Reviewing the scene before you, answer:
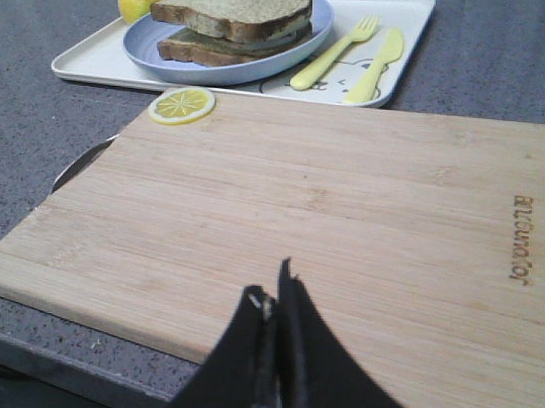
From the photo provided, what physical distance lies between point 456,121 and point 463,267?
14.4cm

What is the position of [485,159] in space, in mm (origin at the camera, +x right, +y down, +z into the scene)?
(142, -30, 335)

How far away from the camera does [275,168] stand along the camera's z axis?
353mm

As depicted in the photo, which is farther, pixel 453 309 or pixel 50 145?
pixel 50 145

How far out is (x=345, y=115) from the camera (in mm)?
396

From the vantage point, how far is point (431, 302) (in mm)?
254

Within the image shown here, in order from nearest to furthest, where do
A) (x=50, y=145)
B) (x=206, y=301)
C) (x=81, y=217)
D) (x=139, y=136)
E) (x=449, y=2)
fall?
(x=206, y=301)
(x=81, y=217)
(x=139, y=136)
(x=50, y=145)
(x=449, y=2)

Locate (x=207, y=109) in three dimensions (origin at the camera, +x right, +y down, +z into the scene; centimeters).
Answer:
(-5.5, -8.1, 42.1)

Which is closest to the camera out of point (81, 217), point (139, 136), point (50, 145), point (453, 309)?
point (453, 309)

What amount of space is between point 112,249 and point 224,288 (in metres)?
0.082

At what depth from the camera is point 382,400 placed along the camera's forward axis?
0.232 ft

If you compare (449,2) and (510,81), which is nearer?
(510,81)

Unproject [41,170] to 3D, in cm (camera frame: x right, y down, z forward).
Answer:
(-19.2, -2.8, 41.4)

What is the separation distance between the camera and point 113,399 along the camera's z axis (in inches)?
10.57

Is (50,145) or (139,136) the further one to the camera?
(50,145)

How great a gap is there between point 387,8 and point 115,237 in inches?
17.35

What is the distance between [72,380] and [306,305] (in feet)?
0.733

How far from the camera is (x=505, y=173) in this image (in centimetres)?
32.2

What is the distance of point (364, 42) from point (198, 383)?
1.646 ft

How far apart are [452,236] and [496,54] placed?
0.920 feet

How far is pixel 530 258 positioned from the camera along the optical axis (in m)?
0.269

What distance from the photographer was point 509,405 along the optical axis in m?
0.213

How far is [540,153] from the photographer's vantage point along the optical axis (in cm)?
33.3
